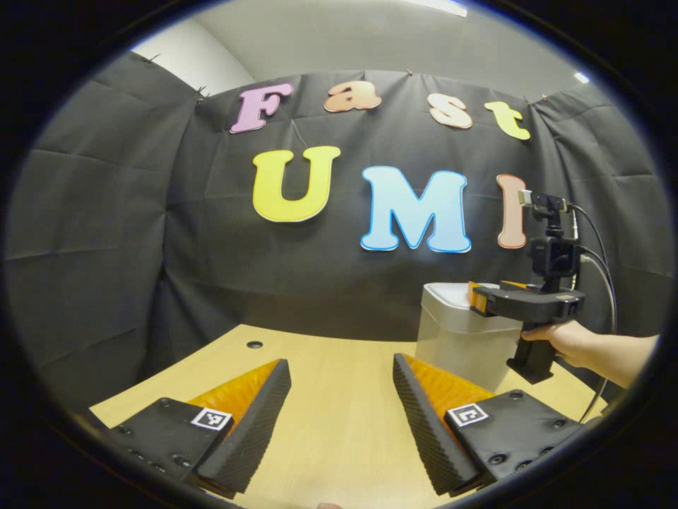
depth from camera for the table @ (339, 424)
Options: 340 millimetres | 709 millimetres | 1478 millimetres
340 millimetres
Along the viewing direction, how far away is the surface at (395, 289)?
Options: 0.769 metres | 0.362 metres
0.769 metres
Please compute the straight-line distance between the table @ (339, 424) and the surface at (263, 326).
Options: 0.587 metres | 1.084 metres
0.587 metres
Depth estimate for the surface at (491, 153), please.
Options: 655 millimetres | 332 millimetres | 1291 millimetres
655 millimetres
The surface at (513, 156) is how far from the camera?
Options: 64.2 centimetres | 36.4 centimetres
64.2 centimetres
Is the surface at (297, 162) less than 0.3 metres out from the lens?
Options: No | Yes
No
